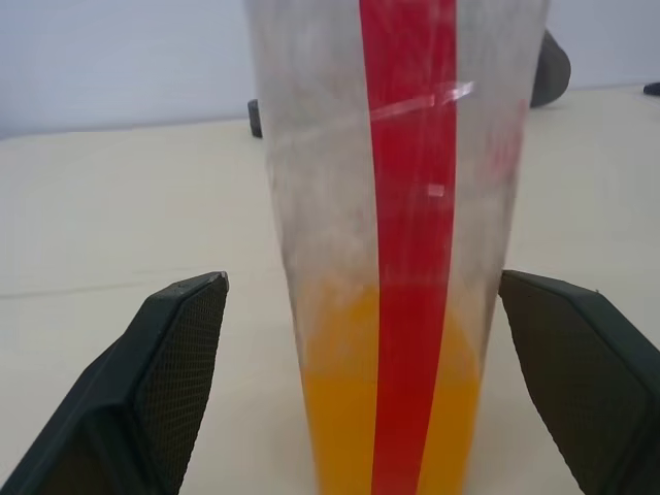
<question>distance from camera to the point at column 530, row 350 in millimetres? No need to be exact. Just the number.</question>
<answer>85</answer>
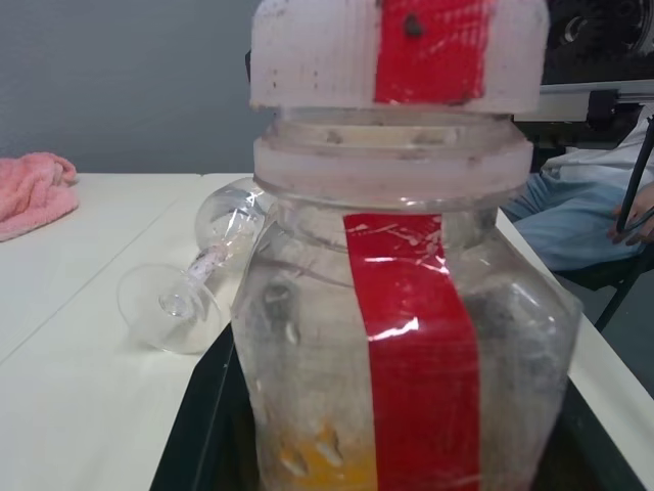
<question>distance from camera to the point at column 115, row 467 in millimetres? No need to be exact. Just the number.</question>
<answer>199</answer>
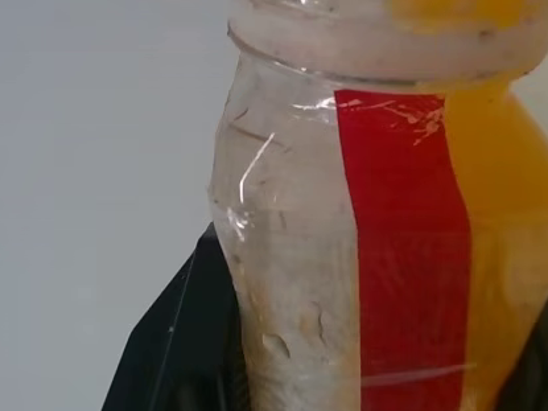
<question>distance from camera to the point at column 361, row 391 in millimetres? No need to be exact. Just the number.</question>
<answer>70</answer>
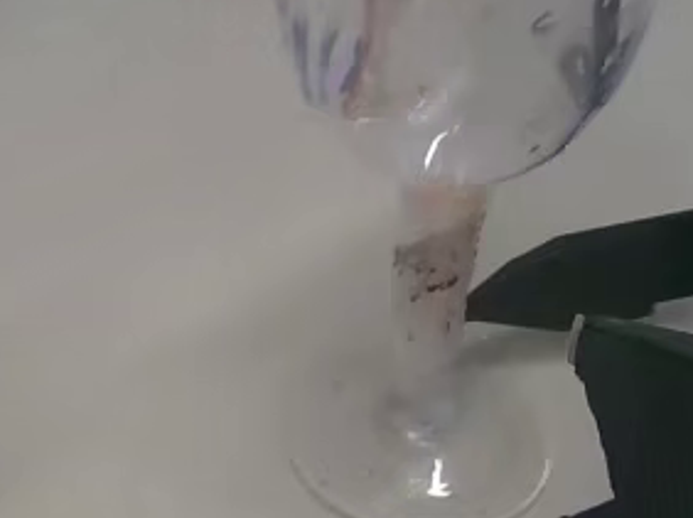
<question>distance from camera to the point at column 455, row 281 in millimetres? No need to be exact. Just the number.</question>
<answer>209</answer>
